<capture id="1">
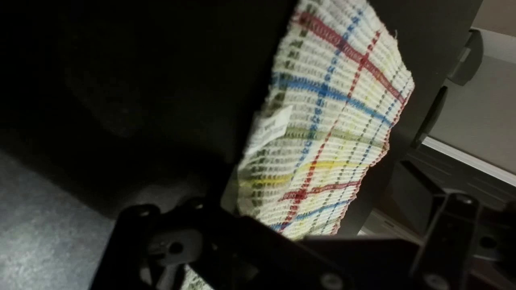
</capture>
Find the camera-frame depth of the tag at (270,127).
159 mm.
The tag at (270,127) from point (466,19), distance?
412 mm.
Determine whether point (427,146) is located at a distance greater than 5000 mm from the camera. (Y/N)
N.
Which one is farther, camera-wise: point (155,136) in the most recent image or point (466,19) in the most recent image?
Point (466,19) in the most recent image.
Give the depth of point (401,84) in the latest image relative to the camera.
307 mm.
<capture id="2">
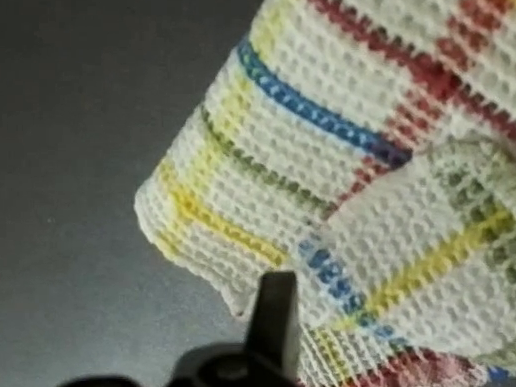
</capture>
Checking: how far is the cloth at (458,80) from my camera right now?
162 mm.
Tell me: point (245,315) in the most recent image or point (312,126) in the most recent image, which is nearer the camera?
Point (312,126) in the most recent image.
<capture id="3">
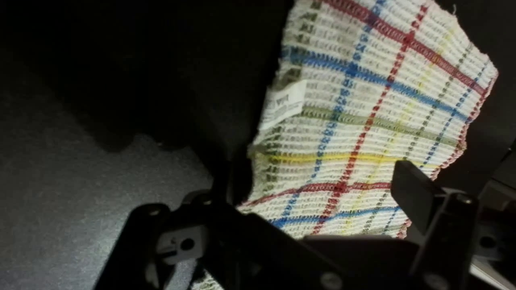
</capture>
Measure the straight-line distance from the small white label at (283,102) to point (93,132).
89 mm.
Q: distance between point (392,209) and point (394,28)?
193 mm.
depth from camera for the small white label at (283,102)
156 mm.
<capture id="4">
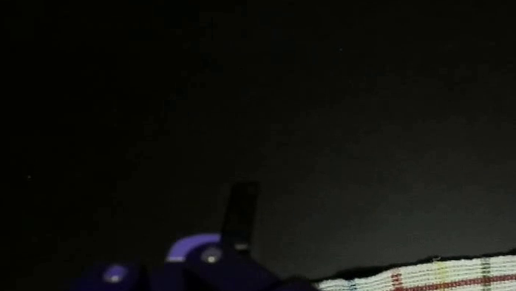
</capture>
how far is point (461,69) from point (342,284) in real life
233 mm.
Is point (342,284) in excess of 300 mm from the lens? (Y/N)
Y.
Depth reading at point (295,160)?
496 mm.
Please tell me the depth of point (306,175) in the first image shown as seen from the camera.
230 mm.
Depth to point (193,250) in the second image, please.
236 mm.
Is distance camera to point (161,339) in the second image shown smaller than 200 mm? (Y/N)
N.
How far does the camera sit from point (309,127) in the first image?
196 mm.
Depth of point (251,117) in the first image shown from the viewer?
151 mm.
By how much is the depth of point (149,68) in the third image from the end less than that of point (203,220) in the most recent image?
257 mm.
